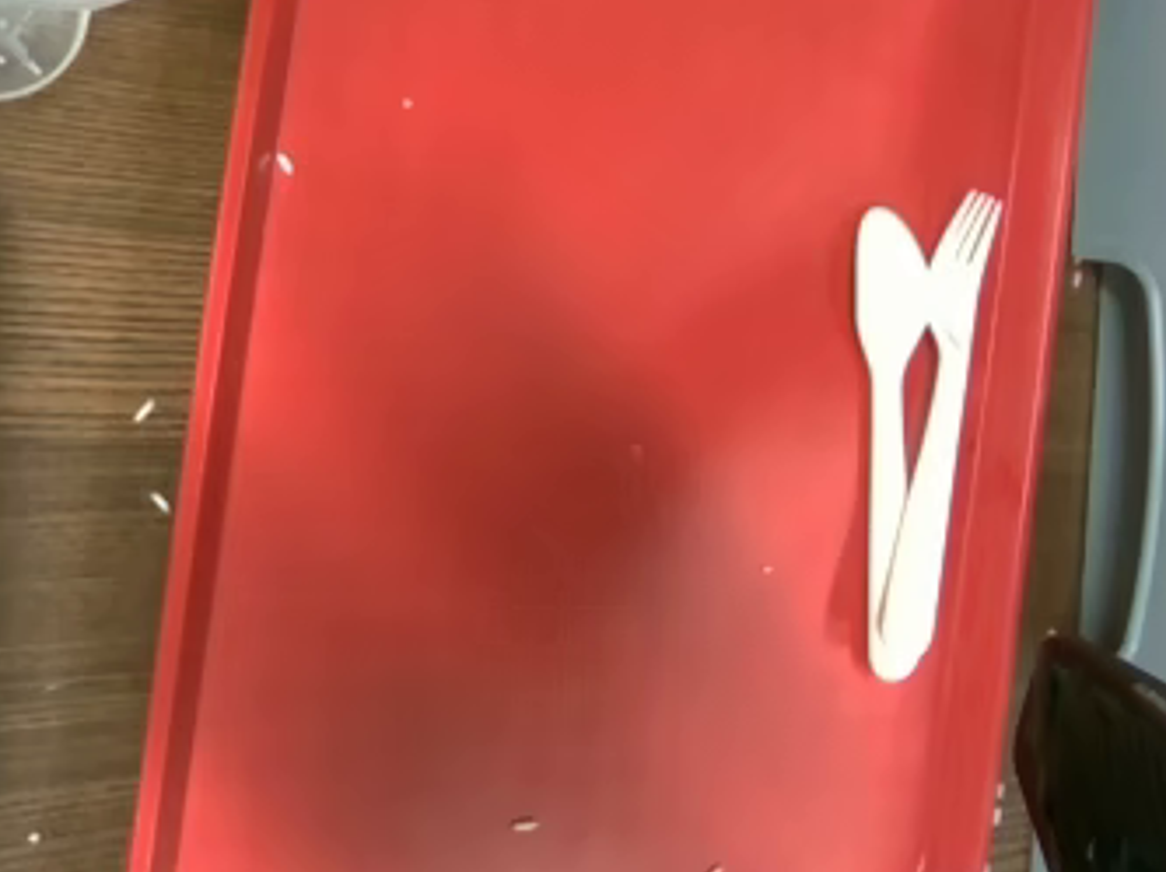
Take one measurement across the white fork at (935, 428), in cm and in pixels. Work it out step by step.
True size ≈ 16.6 cm
Endpoints: (896, 676), (973, 195)
Size in the image = √((973 - 896)² + (676 - 195)²) = 487 px
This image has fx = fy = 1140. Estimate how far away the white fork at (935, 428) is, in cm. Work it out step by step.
Distance from the camera = focal length · true size / size in the image = 1140 · 16.6 / 487 = 38.9 cm
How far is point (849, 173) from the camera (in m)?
0.371
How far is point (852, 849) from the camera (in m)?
0.382
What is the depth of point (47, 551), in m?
0.265
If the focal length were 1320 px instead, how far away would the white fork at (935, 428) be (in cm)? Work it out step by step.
Distance from the camera = focal length · true size / size in the image = 1320 · 16.6 / 487 = 45.0 cm
